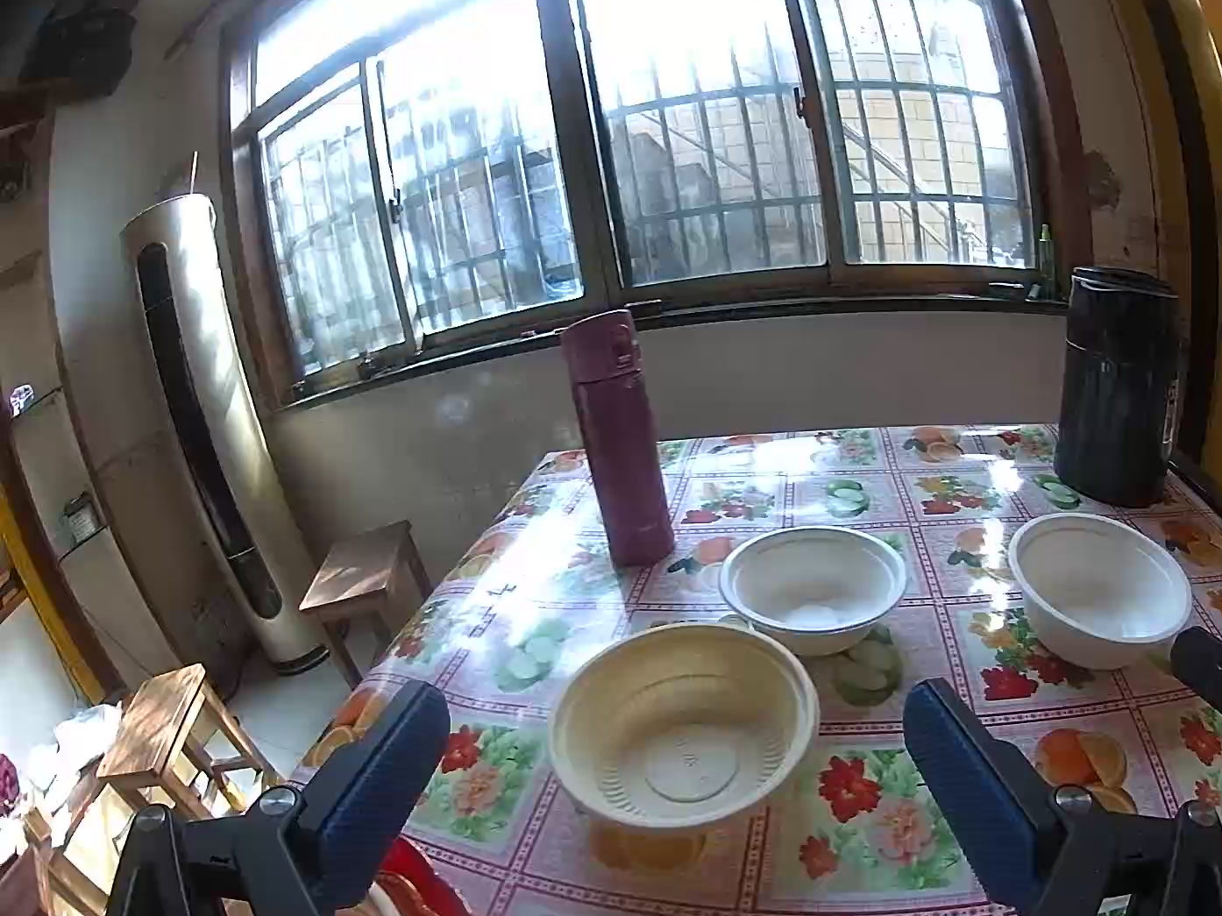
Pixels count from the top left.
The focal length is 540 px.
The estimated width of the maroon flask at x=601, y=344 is 6.1cm.
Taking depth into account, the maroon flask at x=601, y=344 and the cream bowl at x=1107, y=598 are 45.0cm apart.
